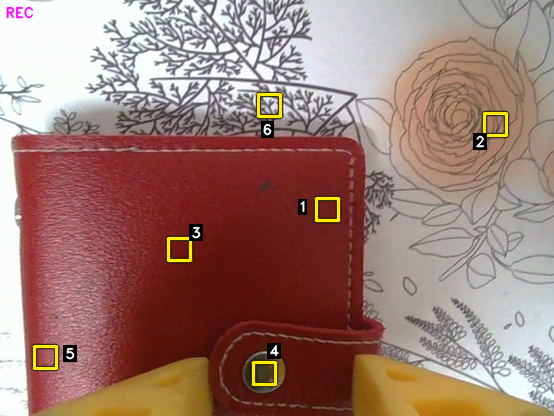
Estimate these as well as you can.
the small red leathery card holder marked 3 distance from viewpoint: 3 in
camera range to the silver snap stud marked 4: 3 in
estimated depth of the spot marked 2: 4 in
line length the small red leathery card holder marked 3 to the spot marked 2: 3 in
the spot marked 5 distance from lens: 4 in
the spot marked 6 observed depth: 4 in
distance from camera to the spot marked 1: 4 in
